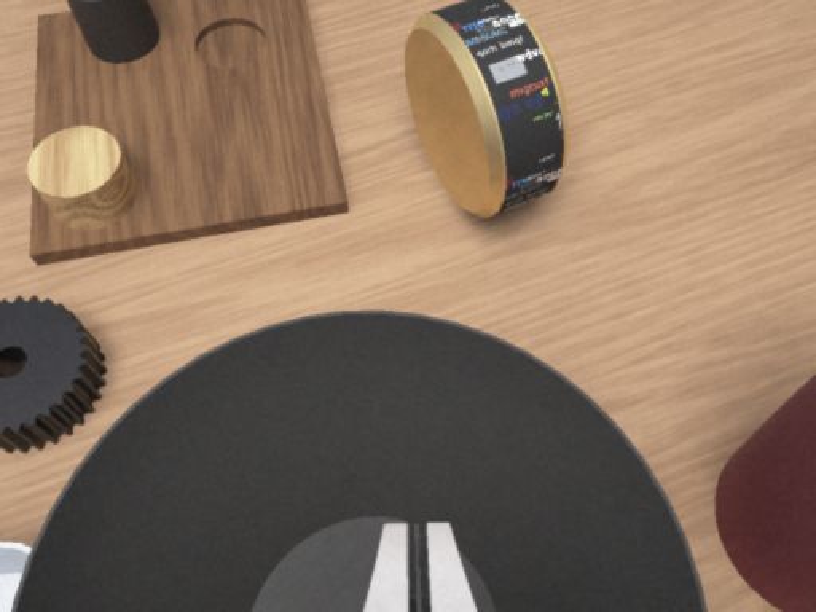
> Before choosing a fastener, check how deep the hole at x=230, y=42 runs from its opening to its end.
0.4 cm
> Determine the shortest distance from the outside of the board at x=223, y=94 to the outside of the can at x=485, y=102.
3.8 cm
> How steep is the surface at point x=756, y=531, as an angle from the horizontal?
88°
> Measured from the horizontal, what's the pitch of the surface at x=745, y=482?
88°
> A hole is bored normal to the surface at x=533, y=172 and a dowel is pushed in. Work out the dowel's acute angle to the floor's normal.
82°
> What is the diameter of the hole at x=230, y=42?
3.5 cm
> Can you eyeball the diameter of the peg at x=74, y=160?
3.8 cm
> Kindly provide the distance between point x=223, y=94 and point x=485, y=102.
15.1 cm
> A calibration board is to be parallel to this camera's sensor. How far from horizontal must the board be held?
29°
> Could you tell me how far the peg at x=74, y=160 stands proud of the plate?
2.4 cm
